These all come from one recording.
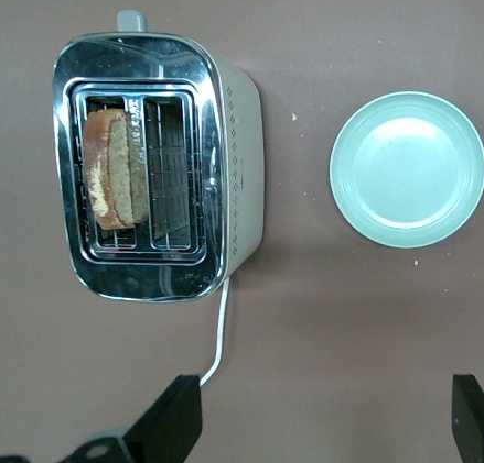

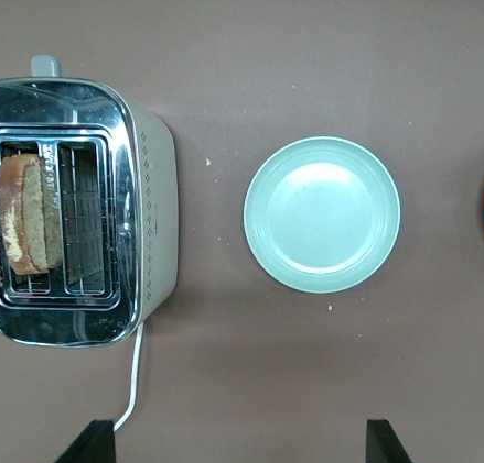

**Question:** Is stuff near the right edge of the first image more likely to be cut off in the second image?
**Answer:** No.

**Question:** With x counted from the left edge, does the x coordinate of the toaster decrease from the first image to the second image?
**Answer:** Yes.

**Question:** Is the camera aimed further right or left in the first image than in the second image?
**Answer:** Left.

